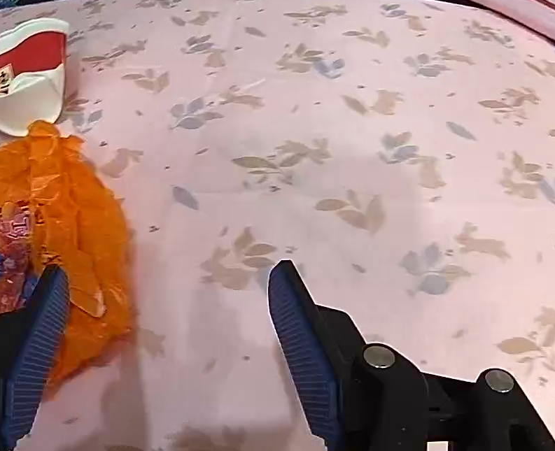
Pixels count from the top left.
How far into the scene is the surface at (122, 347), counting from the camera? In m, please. 0.171 meters
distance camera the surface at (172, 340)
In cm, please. 17.4 centimeters
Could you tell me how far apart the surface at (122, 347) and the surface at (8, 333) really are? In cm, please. 9.7 centimeters
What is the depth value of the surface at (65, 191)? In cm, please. 19.8 centimeters
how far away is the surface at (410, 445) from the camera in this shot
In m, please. 0.064 meters
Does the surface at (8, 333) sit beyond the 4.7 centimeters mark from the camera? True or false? true
